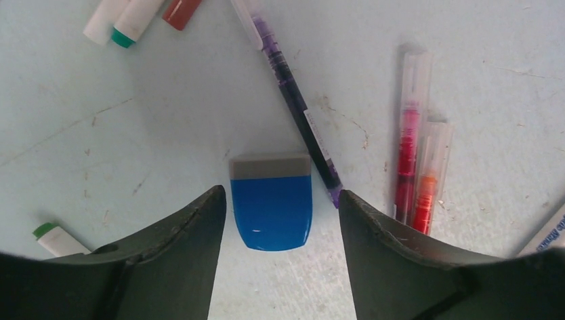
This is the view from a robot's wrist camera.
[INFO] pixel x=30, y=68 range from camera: 17.4 centimetres
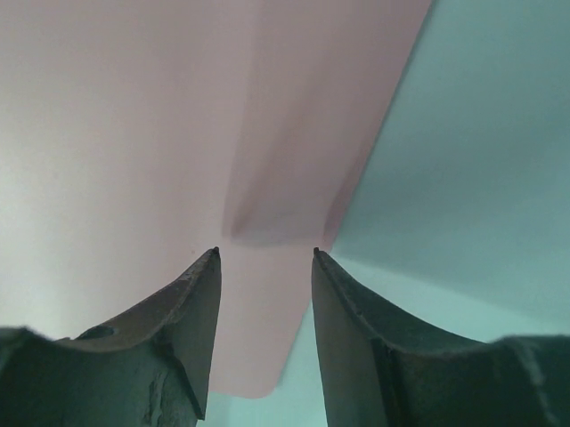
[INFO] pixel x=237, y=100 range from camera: 12.6 centimetres
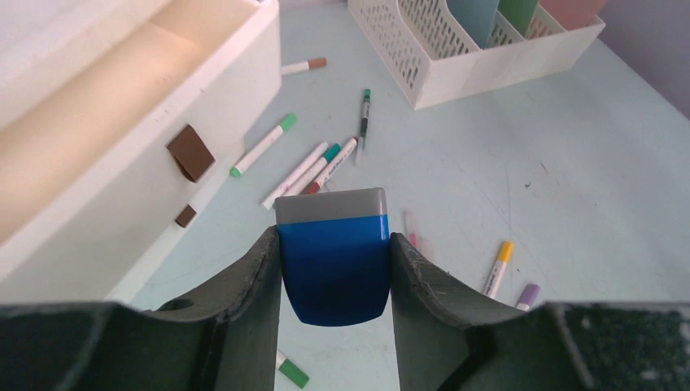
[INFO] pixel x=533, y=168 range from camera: 50.2 centimetres
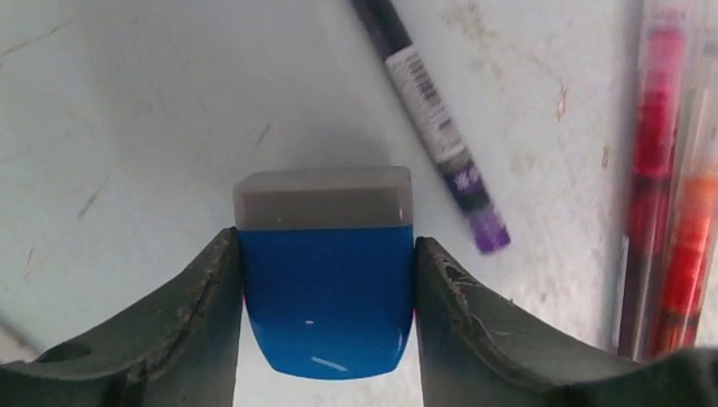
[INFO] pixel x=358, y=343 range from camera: 13.5 centimetres
